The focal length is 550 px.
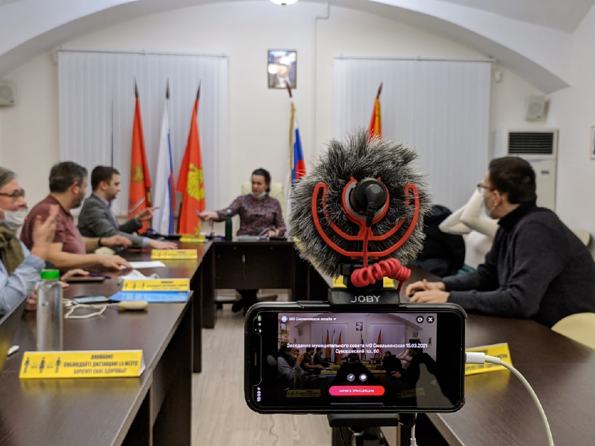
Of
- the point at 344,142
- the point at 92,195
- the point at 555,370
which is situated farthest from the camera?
the point at 92,195

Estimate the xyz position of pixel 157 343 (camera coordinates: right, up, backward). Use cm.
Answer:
(-37, -32, -145)

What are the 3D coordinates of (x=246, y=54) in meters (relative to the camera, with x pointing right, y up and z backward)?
(-0.54, 1.80, -5.82)

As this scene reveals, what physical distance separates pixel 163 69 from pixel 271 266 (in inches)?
98.5

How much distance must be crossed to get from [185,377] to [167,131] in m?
3.78

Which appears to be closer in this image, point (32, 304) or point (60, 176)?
point (32, 304)

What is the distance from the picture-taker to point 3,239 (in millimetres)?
1882

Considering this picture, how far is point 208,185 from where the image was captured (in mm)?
5826

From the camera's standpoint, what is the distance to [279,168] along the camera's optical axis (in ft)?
19.5

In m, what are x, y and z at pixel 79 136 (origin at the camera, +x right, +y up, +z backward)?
(-2.25, 0.90, -5.65)

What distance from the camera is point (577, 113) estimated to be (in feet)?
18.0

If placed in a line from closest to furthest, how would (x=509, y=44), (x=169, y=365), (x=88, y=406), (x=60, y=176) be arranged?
1. (x=88, y=406)
2. (x=169, y=365)
3. (x=60, y=176)
4. (x=509, y=44)

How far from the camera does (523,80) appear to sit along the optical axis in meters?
6.03

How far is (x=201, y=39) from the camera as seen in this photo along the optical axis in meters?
5.80

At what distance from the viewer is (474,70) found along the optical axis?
19.3 ft

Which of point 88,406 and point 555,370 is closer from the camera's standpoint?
point 88,406

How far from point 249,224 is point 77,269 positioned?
9.10 ft

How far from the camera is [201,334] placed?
351cm

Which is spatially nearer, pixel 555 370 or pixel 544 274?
pixel 555 370

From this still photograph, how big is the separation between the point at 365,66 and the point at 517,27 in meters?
1.57

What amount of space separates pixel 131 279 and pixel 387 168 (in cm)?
187

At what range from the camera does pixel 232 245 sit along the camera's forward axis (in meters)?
4.62

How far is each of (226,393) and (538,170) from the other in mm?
4364
